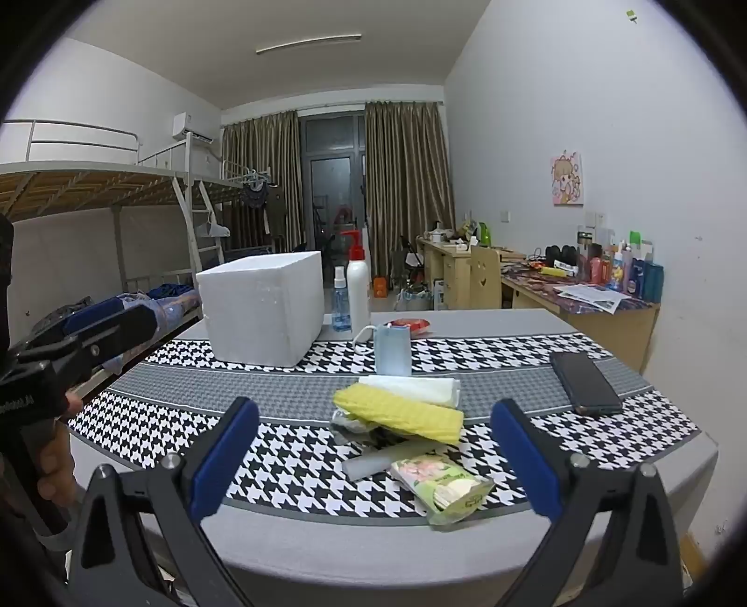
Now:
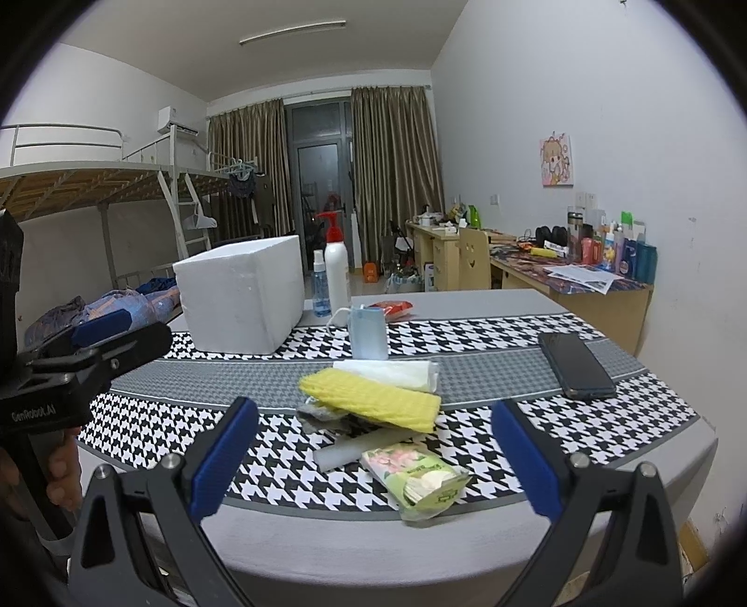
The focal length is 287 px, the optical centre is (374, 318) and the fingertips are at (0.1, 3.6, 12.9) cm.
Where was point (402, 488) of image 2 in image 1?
[431, 495]
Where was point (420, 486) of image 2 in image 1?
[447, 493]
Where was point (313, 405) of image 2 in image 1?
[346, 418]
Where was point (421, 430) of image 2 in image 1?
[448, 442]
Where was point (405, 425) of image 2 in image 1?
[433, 437]
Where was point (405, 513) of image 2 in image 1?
[433, 518]
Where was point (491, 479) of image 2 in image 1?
[509, 487]
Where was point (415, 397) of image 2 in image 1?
[440, 412]
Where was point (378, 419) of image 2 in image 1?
[408, 432]
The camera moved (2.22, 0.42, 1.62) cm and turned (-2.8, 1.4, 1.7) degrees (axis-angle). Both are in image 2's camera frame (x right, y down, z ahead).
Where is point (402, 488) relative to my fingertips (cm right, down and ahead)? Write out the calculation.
In image 1: (431, 495)
Lens distortion: too large to triangulate
Estimated depth ~ 16.8 cm
Right of the camera ~ 1.9 cm
Down from the camera ~ 11.5 cm
Offset = (right, down, depth) - fingertips = (1.9, 11.5, 16.8) - (0.1, 3.6, 12.9) = (1.8, 7.9, 3.9) cm
Is that point where the fingertips would close? no
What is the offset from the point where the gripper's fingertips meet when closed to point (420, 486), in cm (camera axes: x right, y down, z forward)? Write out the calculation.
In image 1: (447, 493)
Lens distortion: too large to triangulate
Estimated depth ~ 17.2 cm
Right of the camera ~ 3.2 cm
Down from the camera ~ 11.6 cm
Offset = (right, down, depth) - fingertips = (3.2, 11.6, 17.2) - (0.1, 3.6, 12.9) = (3.1, 8.0, 4.3) cm
Is that point where the fingertips would close? no
